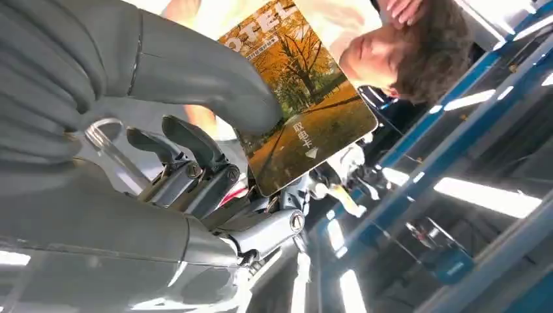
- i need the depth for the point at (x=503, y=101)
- Roughly 12.2 feet
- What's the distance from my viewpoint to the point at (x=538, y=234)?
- Roughly 6.0 feet
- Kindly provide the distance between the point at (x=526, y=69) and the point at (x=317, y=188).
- Roughly 12.2 feet
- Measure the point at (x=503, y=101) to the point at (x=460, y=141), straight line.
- Roughly 2.4 feet
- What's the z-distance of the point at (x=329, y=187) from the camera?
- Roughly 6.7 feet
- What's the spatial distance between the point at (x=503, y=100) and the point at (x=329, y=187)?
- Roughly 10.8 feet
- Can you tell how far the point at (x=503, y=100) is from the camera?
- Roughly 12.2 feet
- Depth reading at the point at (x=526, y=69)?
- Roughly 12.1 feet
